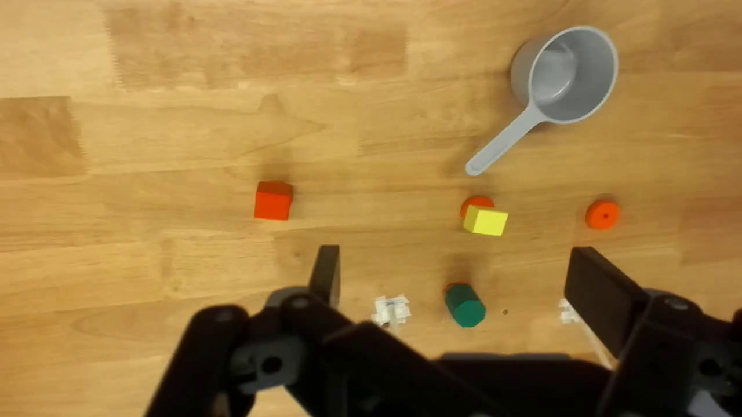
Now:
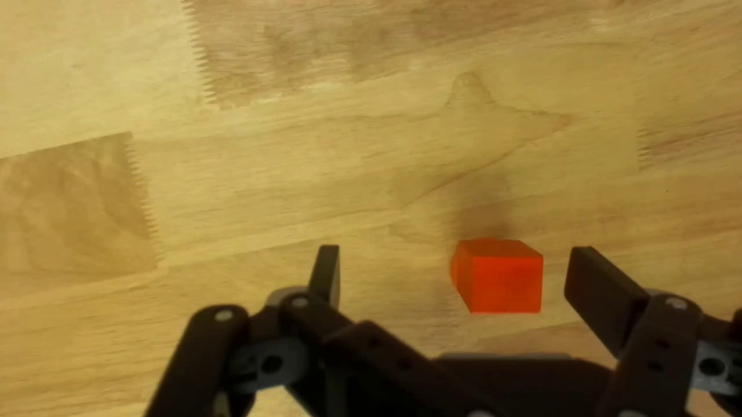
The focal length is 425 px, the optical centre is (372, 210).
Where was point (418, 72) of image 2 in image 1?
[244, 89]
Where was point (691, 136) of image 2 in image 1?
[384, 143]
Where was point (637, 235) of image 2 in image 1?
[354, 188]
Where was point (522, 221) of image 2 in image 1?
[296, 174]
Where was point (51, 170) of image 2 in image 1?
[17, 111]
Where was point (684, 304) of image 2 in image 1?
on the gripper
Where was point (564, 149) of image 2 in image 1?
[320, 141]
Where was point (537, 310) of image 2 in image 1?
[286, 219]
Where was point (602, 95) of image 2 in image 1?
[341, 117]
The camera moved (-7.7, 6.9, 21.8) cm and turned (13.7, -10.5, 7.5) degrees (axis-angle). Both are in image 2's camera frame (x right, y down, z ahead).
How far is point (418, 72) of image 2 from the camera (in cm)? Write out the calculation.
Same point in image 1: (244, 89)
Lens distortion: small
With the camera's turn undone = (244, 89) rotated by (-13.7, 10.5, -7.5) degrees = (321, 208)
Shift in y = 208 - 72 = 136 px
Pixels from centre = 208 - 210 = -2 px
Depth = (focal length * move down - pixels from centre * move ahead) / shift = (425 * 6.9 - (-2) * 21.8) / 136 = (2932.5 - (-43.6)) / 136 = 2976.1 / 136 = 21.9 cm
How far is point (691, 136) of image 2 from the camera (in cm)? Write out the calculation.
Same point in image 1: (384, 143)
Lens distortion: small
With the camera's turn undone = (384, 143) rotated by (-13.7, 10.5, -7.5) degrees = (461, 239)
Shift in x = 461 - 691 = -230 px
Pixels from centre = 461 - 372 = 89 px
Depth = (focal length * move right - pixels from centre * move ahead) / shift = (425 * (-7.7) - 89 * 21.8) / (-230) = (-3272.5 - 1940.2) / (-230) = -5212.7 / (-230) = 22.7 cm
